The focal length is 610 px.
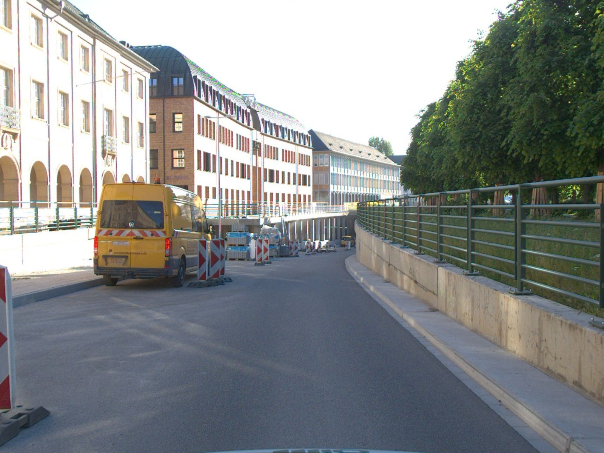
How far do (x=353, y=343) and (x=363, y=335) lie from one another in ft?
2.24

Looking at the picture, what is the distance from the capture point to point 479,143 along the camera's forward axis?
2648 centimetres

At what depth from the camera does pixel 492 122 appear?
27.0 meters

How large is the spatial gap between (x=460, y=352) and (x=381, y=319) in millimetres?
3162

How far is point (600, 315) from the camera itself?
5.61 m

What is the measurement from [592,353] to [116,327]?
6573mm

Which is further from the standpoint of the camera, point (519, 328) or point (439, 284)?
point (439, 284)

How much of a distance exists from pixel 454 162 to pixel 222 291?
2120 centimetres

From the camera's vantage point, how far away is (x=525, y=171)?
87.2 ft

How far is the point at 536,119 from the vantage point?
19.5 metres

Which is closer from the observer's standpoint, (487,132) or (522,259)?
(522,259)

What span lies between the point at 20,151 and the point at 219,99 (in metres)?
44.9

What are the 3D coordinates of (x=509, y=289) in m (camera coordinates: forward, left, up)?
(7.33, -2.48, -0.72)

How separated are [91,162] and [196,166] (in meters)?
23.8

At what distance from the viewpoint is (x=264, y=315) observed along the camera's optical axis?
10706mm

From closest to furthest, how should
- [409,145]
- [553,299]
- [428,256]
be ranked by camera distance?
[553,299] < [428,256] < [409,145]

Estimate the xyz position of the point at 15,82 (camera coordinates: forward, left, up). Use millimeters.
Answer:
(32491, 15432, 7412)

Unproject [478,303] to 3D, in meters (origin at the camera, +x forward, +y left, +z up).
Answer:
(8.36, -2.40, -1.00)

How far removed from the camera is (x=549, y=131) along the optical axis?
19789mm

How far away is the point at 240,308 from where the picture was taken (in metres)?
11.5

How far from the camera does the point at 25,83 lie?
33424 millimetres

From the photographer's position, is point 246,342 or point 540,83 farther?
point 540,83

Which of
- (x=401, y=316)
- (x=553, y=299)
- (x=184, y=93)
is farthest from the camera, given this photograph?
(x=184, y=93)
